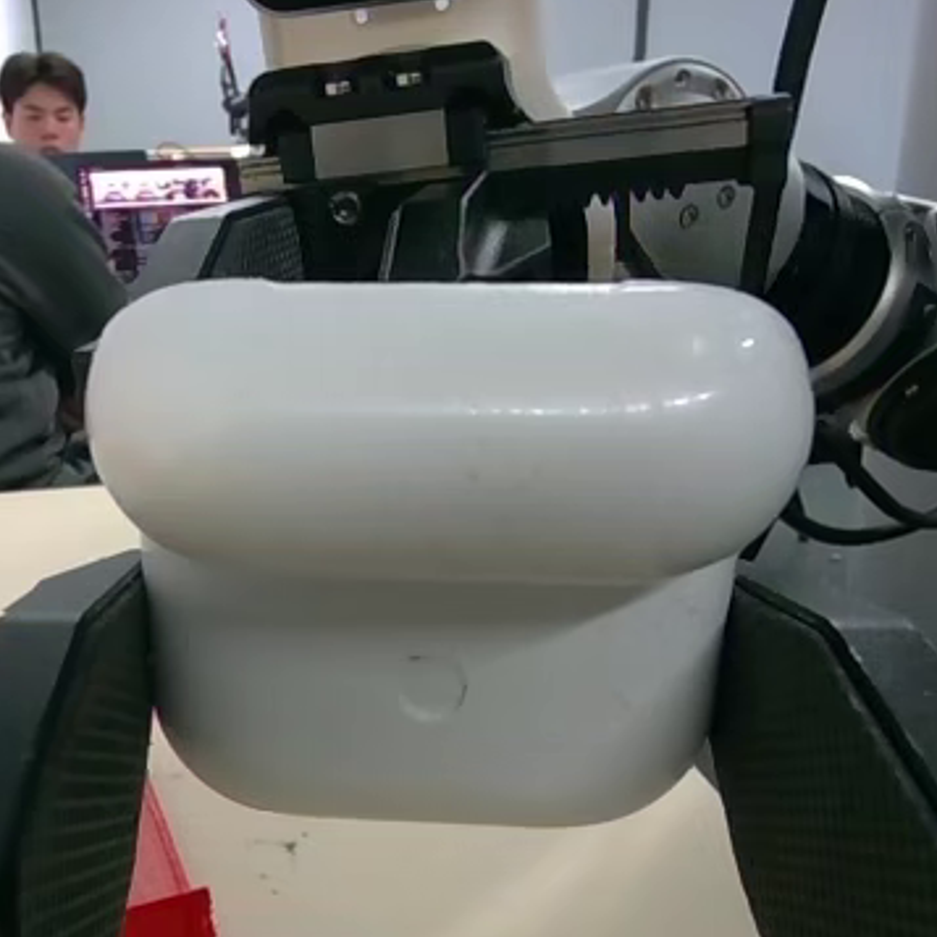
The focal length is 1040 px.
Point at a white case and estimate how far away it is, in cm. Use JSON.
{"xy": [439, 544], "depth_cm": 7.7}
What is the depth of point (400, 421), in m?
0.074
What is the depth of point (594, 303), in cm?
7.8
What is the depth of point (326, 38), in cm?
16.2
